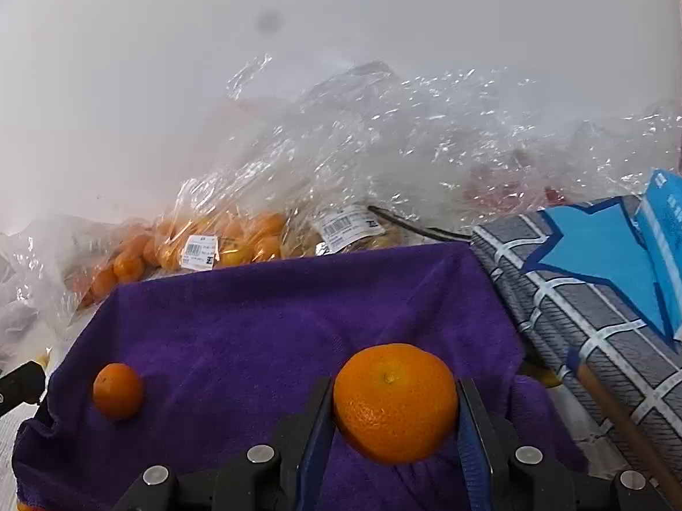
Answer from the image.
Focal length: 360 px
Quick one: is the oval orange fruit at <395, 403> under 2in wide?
yes
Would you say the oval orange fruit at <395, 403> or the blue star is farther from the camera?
When the oval orange fruit at <395, 403> and the blue star are compared by camera distance, the farther is the blue star.
